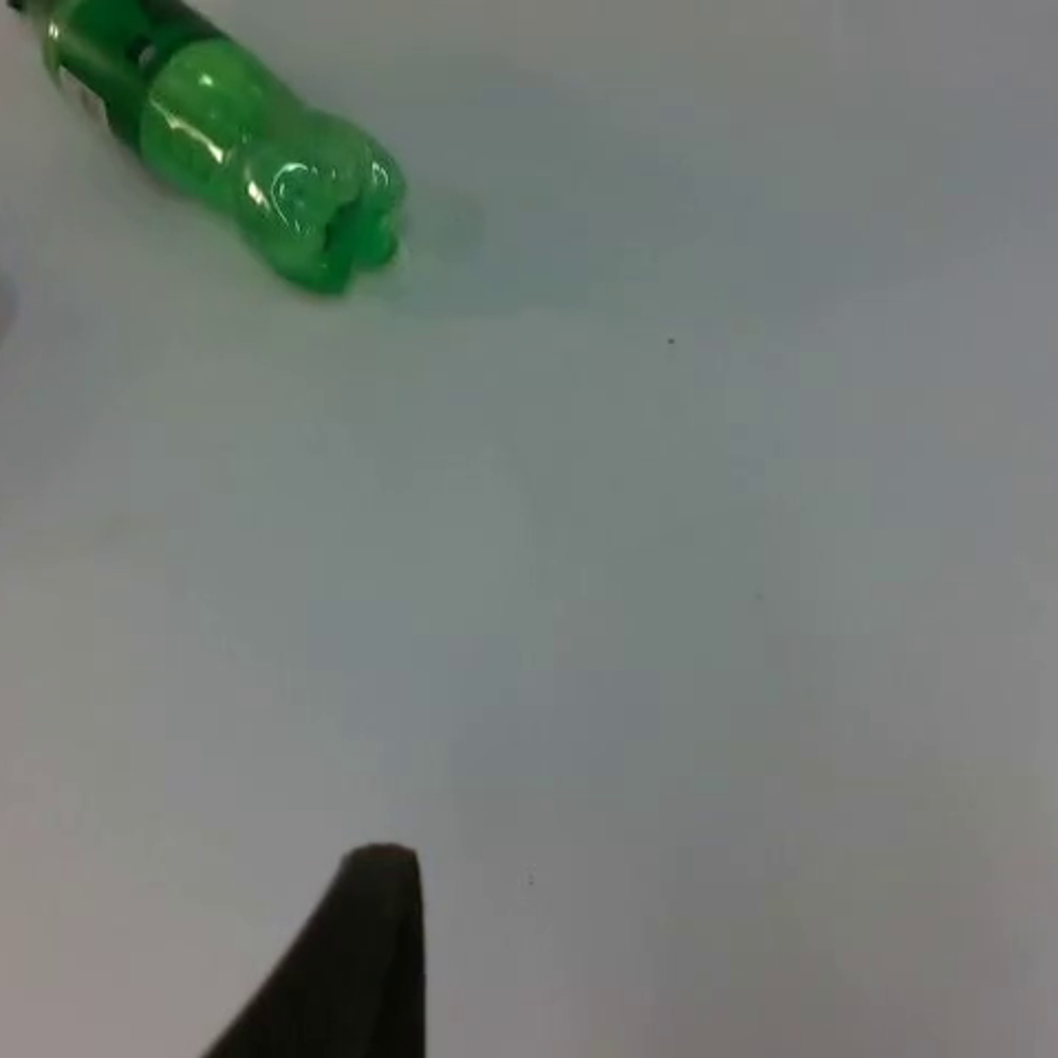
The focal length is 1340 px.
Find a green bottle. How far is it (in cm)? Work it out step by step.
Location: (314, 192)
Opposite edges: (162, 177), (256, 60)
Size in the image = √((256 − 162)² + (177 − 60)²) = 150 px
Real size ≈ 5.8 cm
Distance from the camera = focal length × real size / size in the image = 1340 × 5.8 / 150 = 51.8 cm
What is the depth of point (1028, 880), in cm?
38.2
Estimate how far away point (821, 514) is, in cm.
45.2
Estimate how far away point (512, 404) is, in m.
0.486
